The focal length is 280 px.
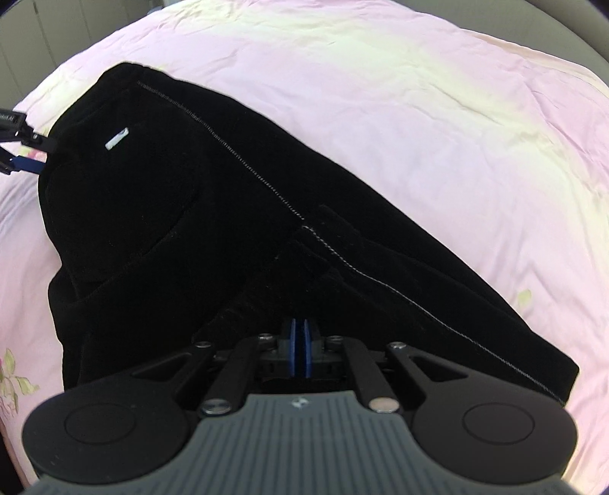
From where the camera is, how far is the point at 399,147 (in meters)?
0.27

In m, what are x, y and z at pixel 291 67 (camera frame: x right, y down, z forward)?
(-0.019, -0.264, 0.333)

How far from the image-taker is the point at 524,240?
0.23 meters

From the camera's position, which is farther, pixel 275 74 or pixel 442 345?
pixel 275 74

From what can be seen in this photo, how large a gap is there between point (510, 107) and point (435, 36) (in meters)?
0.26

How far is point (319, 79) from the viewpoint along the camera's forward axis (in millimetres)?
319

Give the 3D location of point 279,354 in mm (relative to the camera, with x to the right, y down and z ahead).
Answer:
(-9, 35, 96)

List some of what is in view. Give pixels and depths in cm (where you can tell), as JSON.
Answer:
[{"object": "sheet", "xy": [418, 95], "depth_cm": 32.2}, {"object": "pants", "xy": [190, 209]}]

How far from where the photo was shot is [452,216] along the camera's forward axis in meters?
0.23

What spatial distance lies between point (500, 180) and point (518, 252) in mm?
94

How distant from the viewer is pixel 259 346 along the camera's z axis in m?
0.10

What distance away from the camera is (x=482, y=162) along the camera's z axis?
0.890 ft

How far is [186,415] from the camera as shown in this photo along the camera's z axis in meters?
0.06

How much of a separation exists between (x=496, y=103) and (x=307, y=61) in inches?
12.81

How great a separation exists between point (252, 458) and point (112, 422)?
0.111 feet

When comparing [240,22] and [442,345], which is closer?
[442,345]

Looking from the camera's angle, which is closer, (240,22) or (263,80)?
(263,80)

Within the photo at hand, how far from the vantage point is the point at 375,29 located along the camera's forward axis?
42.7 cm
